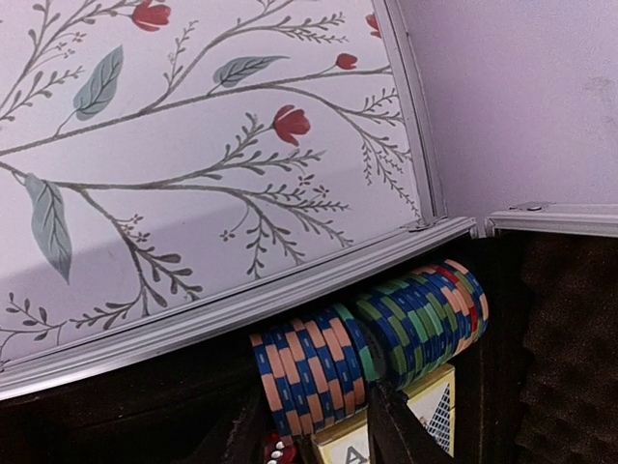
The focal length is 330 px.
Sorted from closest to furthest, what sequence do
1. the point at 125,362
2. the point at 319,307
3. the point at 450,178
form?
the point at 125,362 < the point at 319,307 < the point at 450,178

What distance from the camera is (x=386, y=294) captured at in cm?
10.8

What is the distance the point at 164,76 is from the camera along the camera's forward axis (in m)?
0.105

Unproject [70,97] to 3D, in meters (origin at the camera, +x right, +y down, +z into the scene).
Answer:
(-0.088, -0.049, 0.091)

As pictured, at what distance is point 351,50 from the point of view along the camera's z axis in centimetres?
13.4

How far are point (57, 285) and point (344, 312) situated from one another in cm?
10.1

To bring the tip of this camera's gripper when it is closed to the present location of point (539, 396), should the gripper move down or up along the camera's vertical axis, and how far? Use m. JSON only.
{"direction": "down", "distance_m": 0.032}

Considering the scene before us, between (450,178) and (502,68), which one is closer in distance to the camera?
(502,68)

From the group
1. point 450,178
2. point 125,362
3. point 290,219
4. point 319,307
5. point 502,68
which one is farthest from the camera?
point 450,178

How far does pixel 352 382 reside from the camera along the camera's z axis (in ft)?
0.296

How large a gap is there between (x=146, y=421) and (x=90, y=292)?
0.173 ft

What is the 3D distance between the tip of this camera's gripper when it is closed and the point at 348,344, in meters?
0.021

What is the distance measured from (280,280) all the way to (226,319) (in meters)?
0.025

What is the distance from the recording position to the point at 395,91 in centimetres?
14.3

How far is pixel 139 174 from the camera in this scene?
10.4 centimetres

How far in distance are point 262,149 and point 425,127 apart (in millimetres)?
140

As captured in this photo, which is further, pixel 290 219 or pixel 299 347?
pixel 290 219

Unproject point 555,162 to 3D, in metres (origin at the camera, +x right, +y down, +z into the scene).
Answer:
(0.127, -0.035, 0.136)

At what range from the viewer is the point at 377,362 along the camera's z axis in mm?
95

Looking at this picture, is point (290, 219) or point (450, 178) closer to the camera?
point (290, 219)

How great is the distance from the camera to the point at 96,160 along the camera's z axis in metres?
0.097

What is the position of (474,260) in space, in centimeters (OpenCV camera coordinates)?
(6.6, 1.2, 12.2)

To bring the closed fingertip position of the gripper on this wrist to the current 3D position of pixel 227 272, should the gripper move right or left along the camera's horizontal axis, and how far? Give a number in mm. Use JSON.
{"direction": "left", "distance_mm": 32}

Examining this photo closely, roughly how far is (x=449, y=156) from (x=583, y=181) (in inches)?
3.78

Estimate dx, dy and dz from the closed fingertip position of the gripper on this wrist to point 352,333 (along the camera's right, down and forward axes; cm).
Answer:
(1.1, -2.1, 0.3)

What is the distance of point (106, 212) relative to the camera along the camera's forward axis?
10.0 cm

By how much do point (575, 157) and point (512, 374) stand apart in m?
0.111
